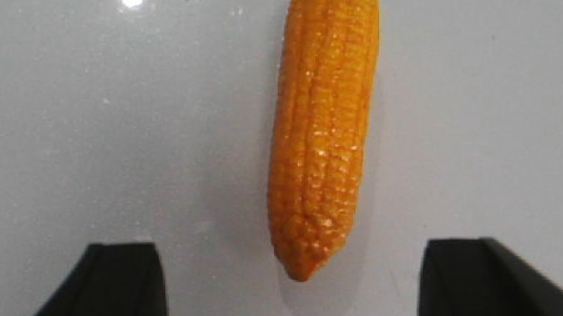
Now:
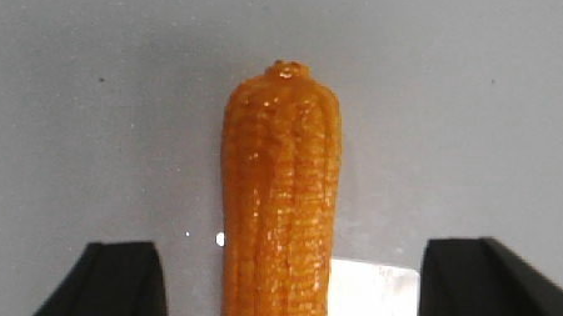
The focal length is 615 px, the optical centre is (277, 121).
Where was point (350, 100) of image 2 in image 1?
[382, 35]
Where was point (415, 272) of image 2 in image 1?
[434, 173]
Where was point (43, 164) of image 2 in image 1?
[128, 51]
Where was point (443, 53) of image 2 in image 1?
[455, 12]
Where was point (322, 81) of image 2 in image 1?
hidden
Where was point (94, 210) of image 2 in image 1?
[164, 90]
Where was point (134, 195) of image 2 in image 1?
[199, 83]
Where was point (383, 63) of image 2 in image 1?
[408, 13]
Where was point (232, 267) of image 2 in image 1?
[287, 106]
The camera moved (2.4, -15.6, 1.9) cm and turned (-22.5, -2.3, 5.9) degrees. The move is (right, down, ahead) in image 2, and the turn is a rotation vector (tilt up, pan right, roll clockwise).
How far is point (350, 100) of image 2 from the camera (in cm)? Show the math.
Same point in image 1: (382, 35)
Lens distortion: small
Corrected for the turn = (382, 35) rotated by (22.5, 2.3, -5.9) degrees = (401, -257)
Shift in y = -257 - 100 = -357 px
Pixels from centre = -257 - 121 = -378 px
Depth = (focal length * move down - pixels from centre * move ahead) / shift = (615 * (-15.6) - (-378) * 1.9) / (-357) = (-9594 - (-718.2)) / (-357) = -8875.8 / (-357) = 24.9 cm
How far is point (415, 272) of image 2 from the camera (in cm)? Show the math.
Same point in image 1: (434, 173)
Lens distortion: small
Corrected for the turn = (434, 173) rotated by (22.5, 2.3, -5.9) degrees = (461, -95)
Shift in y = -95 - 272 = -367 px
Pixels from centre = -95 - 121 = -216 px
Depth = (focal length * move down - pixels from centre * move ahead) / shift = (615 * (-15.6) - (-216) * 1.9) / (-367) = (-9594 - (-410.4)) / (-367) = -9183.6 / (-367) = 25.0 cm
